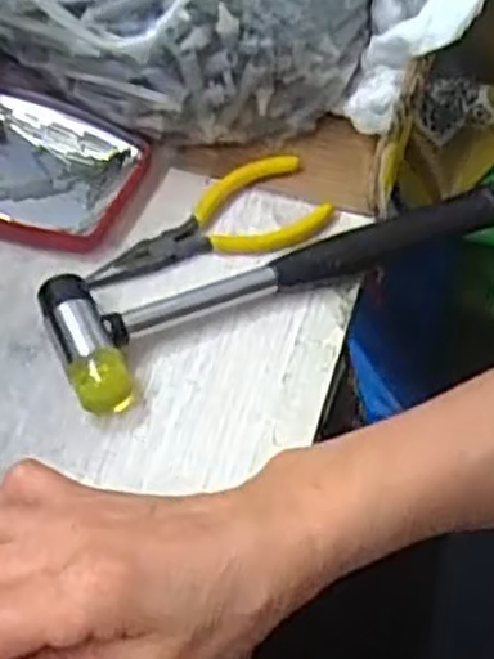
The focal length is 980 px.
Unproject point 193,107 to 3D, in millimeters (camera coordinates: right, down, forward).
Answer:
(-26, -108, 474)

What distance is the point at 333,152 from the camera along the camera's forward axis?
1.658ft

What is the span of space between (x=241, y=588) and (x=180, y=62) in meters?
0.259

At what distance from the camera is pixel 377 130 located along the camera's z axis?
1.609 feet

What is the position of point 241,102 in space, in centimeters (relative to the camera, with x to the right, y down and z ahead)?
(-0.3, -11.1, 47.5)

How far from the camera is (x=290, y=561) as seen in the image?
306 mm

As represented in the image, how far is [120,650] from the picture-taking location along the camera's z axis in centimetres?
29.5

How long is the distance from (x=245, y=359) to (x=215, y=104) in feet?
0.422

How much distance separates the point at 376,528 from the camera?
320mm

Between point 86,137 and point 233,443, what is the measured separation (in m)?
0.189

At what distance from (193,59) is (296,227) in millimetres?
93

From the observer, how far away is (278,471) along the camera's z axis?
1.105 ft

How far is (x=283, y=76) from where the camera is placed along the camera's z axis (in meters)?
0.478

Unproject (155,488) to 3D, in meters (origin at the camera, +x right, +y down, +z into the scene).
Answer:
(-0.038, 0.064, 0.406)

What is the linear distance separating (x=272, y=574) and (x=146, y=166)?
25.6 cm

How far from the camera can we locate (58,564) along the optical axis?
29.4 centimetres

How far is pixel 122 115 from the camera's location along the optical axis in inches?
18.78
